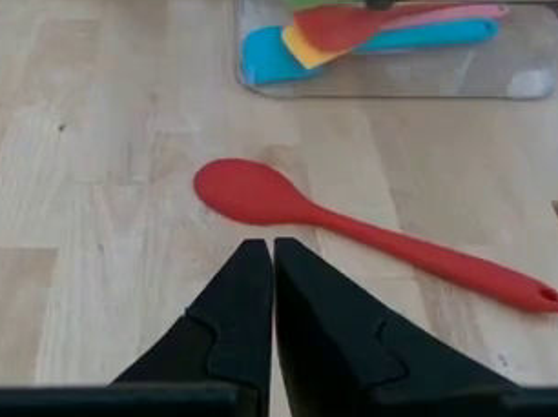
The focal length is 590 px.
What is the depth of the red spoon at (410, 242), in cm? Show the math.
True size ≈ 19.3 cm
Opposite edges: (195, 175), (550, 286)
Apparent size = √((550 − 195)² + (286 − 175)²) = 372 px
Depth = focal length × true size ÷ apparent size = 590 × 19.3 ÷ 372 = 30.6 cm
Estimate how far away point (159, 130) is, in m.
0.375
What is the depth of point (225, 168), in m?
0.349
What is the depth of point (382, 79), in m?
0.412
